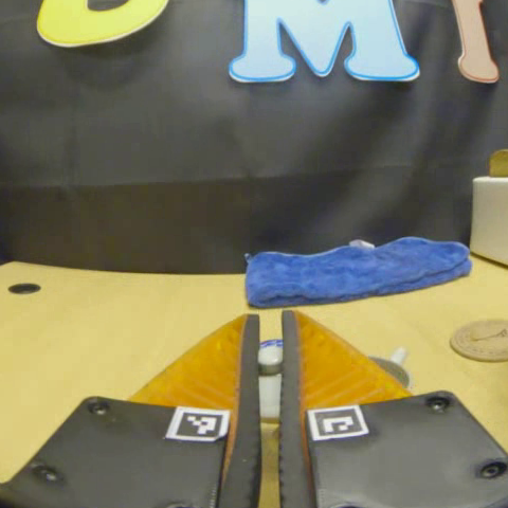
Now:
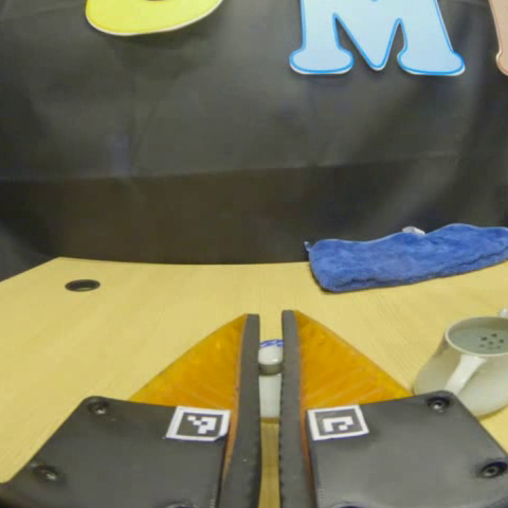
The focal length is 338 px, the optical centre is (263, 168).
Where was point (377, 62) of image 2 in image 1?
[321, 69]
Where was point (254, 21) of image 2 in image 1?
[199, 29]
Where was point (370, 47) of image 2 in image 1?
[315, 52]
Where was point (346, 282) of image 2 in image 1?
[270, 297]
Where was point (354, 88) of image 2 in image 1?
[296, 95]
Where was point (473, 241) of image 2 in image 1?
[421, 257]
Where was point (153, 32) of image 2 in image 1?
[96, 42]
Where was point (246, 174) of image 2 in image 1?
[183, 184]
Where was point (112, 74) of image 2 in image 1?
[59, 85]
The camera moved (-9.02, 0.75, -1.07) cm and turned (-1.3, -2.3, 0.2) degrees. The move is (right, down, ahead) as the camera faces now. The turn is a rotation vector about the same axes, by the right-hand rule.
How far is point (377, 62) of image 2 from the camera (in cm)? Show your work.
Match in image 1: (321, 69)
Lens distortion: too large to triangulate
Depth by eye ≈ 62.9 cm
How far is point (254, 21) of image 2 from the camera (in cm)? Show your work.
Match in image 1: (199, 29)
Lens distortion: too large to triangulate
Depth by eye ≈ 62.1 cm
